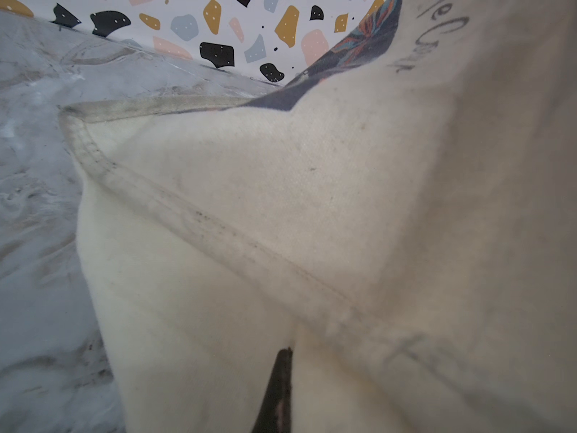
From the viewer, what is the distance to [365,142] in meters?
0.082

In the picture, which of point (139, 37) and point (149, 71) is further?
point (139, 37)

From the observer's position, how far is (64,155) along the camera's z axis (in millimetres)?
229

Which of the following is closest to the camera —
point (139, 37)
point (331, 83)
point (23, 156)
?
point (331, 83)

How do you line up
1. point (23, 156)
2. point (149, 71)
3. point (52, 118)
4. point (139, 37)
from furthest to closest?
1. point (139, 37)
2. point (149, 71)
3. point (52, 118)
4. point (23, 156)

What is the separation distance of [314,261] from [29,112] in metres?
0.320

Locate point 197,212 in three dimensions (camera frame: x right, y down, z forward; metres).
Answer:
(-0.033, -0.001, 0.090)

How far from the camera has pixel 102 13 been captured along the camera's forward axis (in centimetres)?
35.1

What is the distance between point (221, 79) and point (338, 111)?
0.361m

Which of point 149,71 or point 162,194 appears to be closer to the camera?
point 162,194

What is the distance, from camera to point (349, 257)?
0.224 feet

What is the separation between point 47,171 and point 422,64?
285 millimetres

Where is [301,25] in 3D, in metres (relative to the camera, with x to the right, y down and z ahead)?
(0.023, -0.301, 0.421)

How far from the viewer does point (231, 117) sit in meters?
0.099

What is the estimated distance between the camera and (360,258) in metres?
0.067

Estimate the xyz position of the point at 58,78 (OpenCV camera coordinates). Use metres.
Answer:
(-0.246, -0.139, 0.276)

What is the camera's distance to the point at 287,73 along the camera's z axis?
477 millimetres

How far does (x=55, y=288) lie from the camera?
0.571ft

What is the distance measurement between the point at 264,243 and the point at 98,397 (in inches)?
6.38

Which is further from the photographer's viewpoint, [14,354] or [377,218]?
[14,354]

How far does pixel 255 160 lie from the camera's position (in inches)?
3.58

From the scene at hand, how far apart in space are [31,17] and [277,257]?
18.75 inches

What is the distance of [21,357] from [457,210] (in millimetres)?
237
